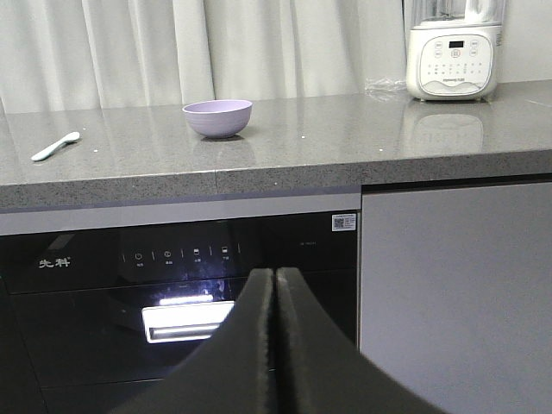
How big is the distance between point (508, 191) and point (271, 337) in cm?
69.3

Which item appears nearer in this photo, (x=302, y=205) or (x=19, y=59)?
(x=302, y=205)

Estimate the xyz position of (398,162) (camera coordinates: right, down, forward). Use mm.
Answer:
(181, -48, 650)

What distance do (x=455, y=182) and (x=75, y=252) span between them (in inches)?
24.22

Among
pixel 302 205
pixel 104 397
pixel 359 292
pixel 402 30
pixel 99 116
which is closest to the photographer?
pixel 302 205

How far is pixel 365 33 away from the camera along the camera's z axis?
1215 millimetres

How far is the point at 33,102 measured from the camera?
48.86 inches

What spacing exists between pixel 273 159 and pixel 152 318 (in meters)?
0.35

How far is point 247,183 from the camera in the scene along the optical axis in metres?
0.66

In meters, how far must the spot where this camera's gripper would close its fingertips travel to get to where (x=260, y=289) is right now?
0.02

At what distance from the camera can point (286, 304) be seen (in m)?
0.10

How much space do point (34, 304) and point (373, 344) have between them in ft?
1.95

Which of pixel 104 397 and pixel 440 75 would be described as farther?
pixel 440 75

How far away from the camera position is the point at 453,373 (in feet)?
2.74

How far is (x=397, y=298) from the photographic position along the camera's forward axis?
0.77 m

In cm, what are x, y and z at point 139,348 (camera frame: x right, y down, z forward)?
(-24.5, 27.6, 78.6)

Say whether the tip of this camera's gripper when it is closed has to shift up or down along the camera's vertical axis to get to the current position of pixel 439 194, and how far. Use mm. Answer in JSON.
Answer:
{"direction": "up", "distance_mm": 31}

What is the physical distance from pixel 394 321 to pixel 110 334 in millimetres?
502

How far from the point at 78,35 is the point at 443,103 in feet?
3.15

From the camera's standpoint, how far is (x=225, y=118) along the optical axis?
0.78 metres

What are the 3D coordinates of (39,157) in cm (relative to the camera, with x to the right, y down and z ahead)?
(-40.7, -6.4, 75.4)

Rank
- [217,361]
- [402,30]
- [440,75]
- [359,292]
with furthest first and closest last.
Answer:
[402,30] > [440,75] > [359,292] > [217,361]

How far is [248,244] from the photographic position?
71.6 centimetres

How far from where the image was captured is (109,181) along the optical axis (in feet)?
2.12

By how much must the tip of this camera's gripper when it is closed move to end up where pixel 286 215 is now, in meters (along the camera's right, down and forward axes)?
(0.017, 0.003, 0.578)

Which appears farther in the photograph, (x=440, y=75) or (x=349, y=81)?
(x=349, y=81)

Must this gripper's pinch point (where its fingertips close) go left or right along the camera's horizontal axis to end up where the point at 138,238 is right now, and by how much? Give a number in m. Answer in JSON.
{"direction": "left", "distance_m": 0.221}
